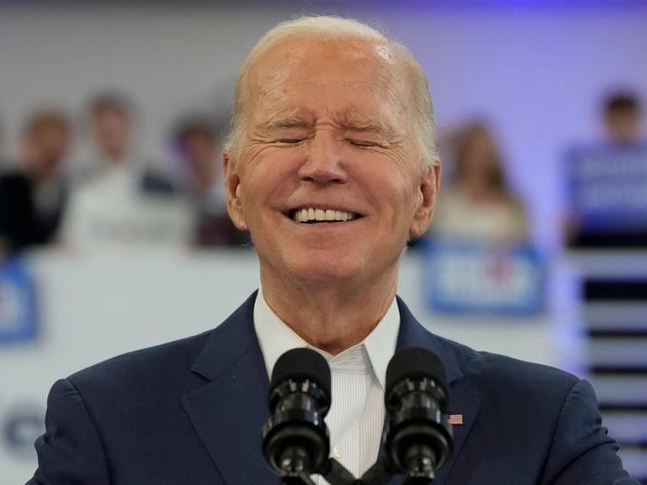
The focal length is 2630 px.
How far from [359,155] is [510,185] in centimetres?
853

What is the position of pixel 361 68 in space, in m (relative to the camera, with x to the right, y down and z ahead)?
(0.06, -0.27, 4.14)

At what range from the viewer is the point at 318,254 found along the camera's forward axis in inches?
158

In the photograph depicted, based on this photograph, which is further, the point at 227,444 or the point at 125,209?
the point at 125,209

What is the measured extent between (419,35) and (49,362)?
10.2m

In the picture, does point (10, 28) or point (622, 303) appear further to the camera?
point (10, 28)

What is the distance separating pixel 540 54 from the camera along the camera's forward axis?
2062 centimetres

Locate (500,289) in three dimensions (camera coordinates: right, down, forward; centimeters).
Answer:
(75, 20, 1115)

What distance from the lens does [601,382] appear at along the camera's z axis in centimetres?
1237

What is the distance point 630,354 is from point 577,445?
851 cm

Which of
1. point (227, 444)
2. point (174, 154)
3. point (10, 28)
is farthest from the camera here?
point (10, 28)

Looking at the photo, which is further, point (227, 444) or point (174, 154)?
point (174, 154)

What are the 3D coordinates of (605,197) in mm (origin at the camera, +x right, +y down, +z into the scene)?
(1276, -206, 11871)

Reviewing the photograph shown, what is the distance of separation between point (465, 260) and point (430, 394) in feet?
26.8

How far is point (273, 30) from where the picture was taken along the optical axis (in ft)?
14.3

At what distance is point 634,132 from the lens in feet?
42.9

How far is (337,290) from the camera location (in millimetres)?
4172

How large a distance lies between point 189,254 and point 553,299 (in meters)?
1.97

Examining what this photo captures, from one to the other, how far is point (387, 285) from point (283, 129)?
379mm

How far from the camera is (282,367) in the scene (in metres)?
3.08

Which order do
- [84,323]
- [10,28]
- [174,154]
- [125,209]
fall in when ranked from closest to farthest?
[84,323] → [125,209] → [174,154] → [10,28]

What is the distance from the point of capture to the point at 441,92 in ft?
67.7

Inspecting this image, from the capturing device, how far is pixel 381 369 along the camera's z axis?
427 centimetres
